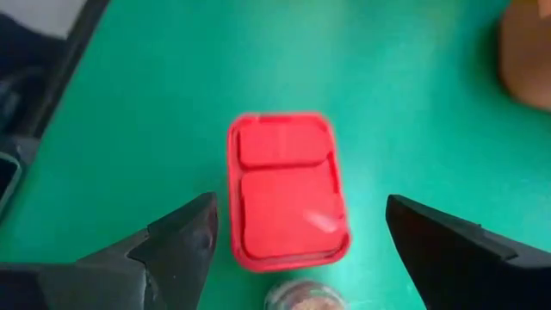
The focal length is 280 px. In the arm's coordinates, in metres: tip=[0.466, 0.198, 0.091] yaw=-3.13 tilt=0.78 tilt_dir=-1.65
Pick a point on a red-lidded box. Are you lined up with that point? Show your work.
Red-lidded box: at (287, 209)
Spot straight below the gripper: (307, 203)
Error right in the picture ~ -0.007 m
Error up in the picture ~ -0.003 m
Picture right, in the arm's axes = (cos(yaw), sin(yaw)) = (cos(-3.13), sin(-3.13)) = (-1.000, -0.012)
Picture up, in the arm's axes = (-sin(yaw), cos(yaw)) = (0.012, -1.000)
Move = error right * picture right + error up * picture up = -0.007 * (-1.000, -0.012) + (-0.003) * (0.012, -1.000) = (0.007, 0.003) m
Goal = tip + move = (0.466, 0.198) + (0.007, 0.003) = (0.473, 0.201) m
Distance to move = sqrt(0.007**2 + 0.003**2) = 0.008 m
Lined up (within 0.02 m)? 0.008 < 0.02, so yes
